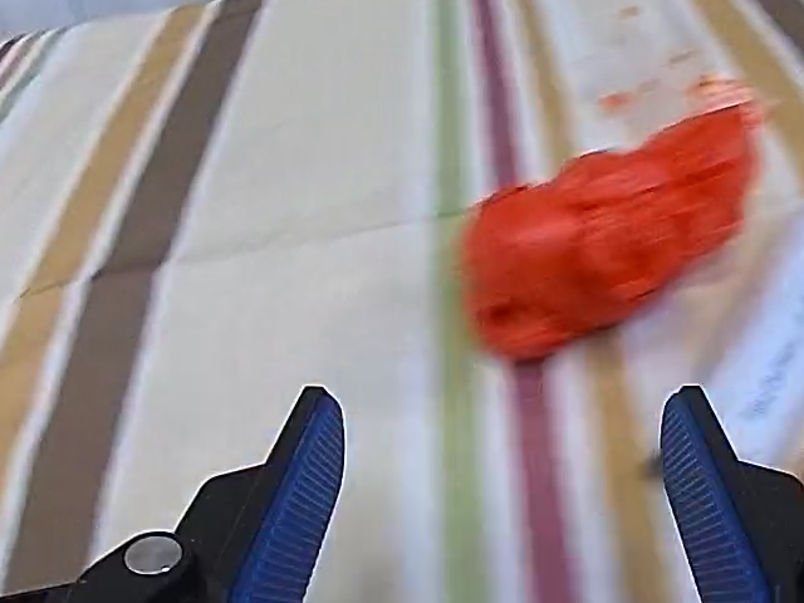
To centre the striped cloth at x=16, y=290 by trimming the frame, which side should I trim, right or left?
right
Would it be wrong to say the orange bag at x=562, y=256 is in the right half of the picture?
no
